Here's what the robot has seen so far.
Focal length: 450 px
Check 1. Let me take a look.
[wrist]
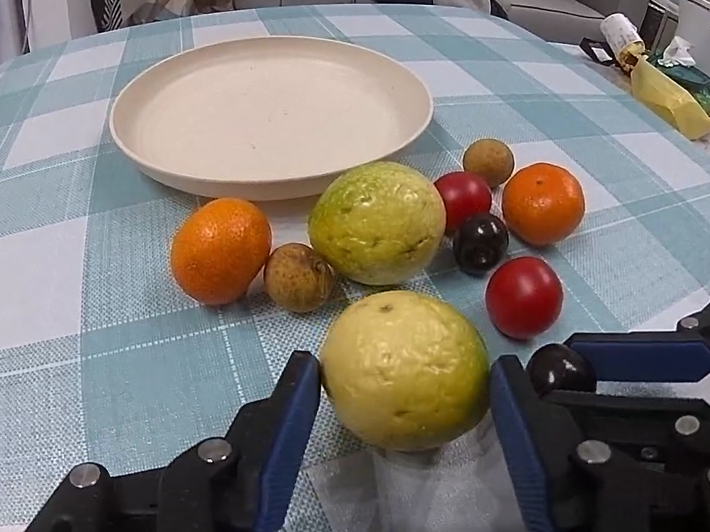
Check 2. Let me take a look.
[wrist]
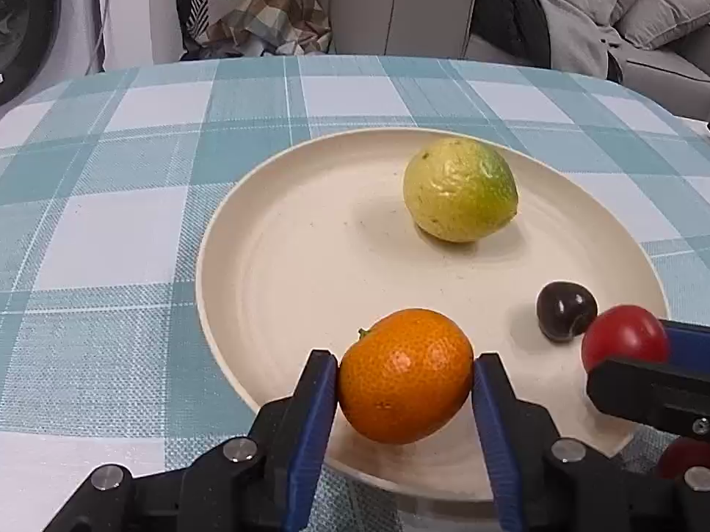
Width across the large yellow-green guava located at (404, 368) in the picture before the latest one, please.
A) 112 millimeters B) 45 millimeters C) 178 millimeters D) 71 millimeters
B)
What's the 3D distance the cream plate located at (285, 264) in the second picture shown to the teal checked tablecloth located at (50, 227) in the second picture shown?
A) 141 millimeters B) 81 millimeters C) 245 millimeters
A)
